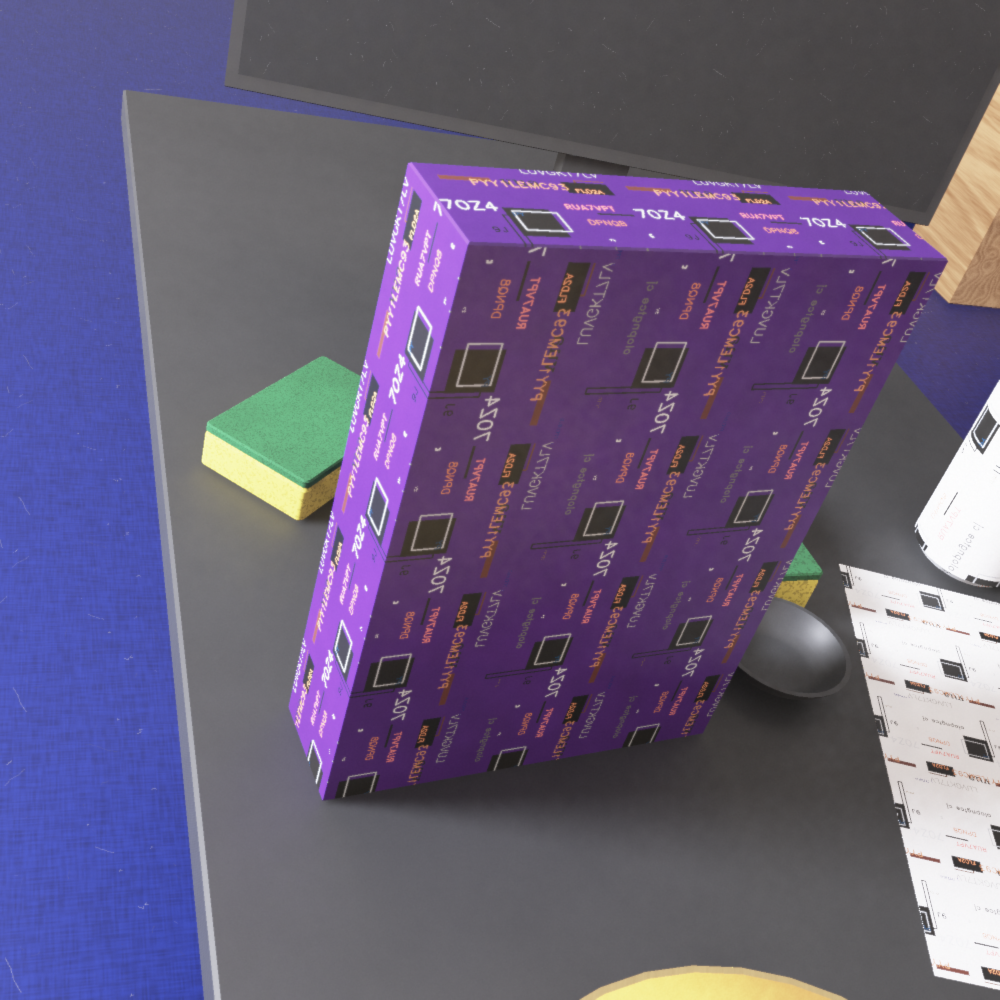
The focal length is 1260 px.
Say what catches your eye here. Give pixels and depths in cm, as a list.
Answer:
- bowl [795, 654]: 72.5 cm
- box [585, 459]: 48.7 cm

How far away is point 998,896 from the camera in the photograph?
2.048 ft

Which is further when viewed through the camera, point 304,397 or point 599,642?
point 304,397

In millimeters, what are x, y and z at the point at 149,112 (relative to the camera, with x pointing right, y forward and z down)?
(-302, 1085, -334)

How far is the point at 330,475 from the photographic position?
0.716 metres

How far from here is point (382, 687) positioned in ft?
1.738

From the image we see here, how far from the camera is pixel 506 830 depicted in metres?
0.580

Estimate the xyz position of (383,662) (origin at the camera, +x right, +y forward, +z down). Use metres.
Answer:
(-0.048, 0.519, 0.067)

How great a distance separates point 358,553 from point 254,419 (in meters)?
0.247

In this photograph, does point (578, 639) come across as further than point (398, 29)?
No

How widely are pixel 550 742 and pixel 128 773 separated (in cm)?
80.3

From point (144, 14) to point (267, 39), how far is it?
225.0 centimetres

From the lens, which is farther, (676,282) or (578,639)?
(578,639)

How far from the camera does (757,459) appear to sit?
20.80 inches

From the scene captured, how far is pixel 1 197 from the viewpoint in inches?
83.27

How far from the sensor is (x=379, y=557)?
485 mm

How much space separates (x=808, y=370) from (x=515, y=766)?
0.788 ft

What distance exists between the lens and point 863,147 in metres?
1.034
